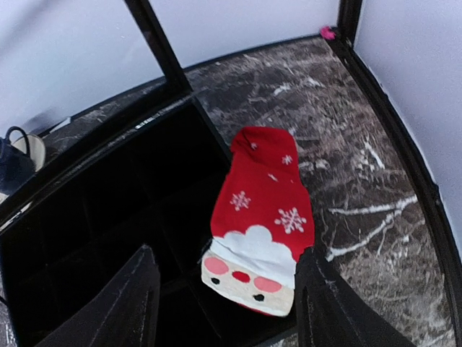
Input: In top-left-origin pixel coordinates, is the y of the dark blue mug minus the y of the red sock near (262,218) negative or positive?
a: positive b: negative
Output: b
Input: Scanning the photo from top to bottom, do you reach the dark blue mug before the red sock near (262,218)?
a: no b: yes
Output: b
Input: Scanning the image from right to left, is the red sock near (262,218) passed before the dark blue mug?
a: yes b: no
Output: a
Input: Considering only the red sock near (262,218) and the dark blue mug, is the dark blue mug in the foreground or the background?
a: the background b: the foreground
Output: a
Input: If a portrait-mode effect kept the foreground crisp and blurred the background, which of the red sock near (262,218) or the dark blue mug would end up blurrier?
a: the red sock b: the dark blue mug
Output: b
Input: If the photo is flipped horizontally, on which side of the dark blue mug would the red sock near (262,218) appear: right or left?
a: left b: right
Output: a
